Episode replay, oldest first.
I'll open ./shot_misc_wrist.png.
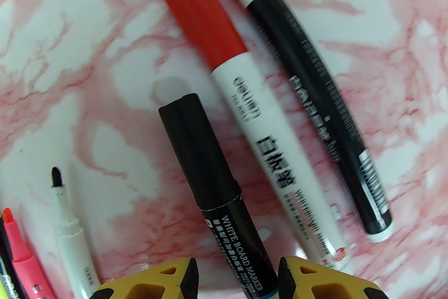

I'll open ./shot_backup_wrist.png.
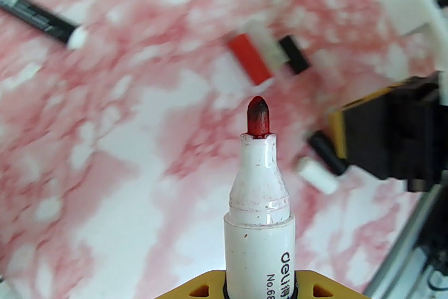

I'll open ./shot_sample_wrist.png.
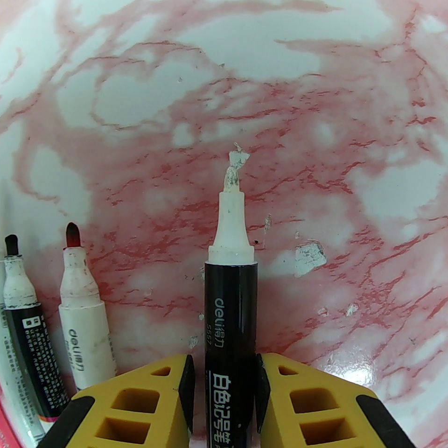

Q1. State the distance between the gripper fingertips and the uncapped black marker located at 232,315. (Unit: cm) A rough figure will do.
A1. 2 cm.

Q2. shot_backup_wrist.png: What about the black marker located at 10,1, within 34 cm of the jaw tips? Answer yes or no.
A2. Yes.

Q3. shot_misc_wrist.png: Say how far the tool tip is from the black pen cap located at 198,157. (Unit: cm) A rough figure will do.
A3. 4 cm.

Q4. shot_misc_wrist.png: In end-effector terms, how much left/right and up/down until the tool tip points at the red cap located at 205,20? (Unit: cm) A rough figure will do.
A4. Left 0 cm, up 8 cm.

